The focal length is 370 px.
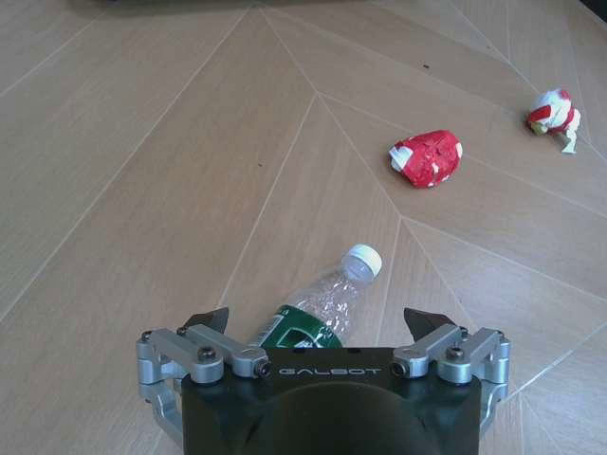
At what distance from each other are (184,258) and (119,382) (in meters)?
0.110

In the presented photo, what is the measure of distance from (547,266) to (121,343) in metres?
0.448

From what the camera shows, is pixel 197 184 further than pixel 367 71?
No

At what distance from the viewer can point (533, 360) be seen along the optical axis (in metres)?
0.357

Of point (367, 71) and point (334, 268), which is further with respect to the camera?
point (367, 71)

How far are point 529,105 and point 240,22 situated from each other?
18.77 inches

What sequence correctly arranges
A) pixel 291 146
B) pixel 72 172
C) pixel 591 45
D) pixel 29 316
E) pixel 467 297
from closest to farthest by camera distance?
1. pixel 29 316
2. pixel 72 172
3. pixel 467 297
4. pixel 291 146
5. pixel 591 45

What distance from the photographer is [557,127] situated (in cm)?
54.5

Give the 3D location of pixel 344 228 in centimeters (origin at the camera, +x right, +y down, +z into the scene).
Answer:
(4.7, -0.2, 38.8)

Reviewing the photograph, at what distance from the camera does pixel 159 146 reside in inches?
15.06

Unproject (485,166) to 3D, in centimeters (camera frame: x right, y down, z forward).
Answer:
(24.7, -8.6, 49.2)

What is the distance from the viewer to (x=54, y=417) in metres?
0.246

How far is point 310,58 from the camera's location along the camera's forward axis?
0.519 metres

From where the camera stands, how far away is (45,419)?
245 mm

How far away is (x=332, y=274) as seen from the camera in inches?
13.62

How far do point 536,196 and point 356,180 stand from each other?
256mm

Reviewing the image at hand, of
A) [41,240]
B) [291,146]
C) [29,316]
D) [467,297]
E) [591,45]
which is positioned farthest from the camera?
[591,45]

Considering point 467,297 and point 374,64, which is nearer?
point 467,297

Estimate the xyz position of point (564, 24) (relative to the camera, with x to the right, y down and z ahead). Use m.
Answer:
(0.575, -0.448, 0.798)

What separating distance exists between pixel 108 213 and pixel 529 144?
0.569 metres

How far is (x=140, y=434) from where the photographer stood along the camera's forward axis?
25.4cm

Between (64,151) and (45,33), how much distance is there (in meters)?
0.175

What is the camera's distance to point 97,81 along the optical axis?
405 millimetres
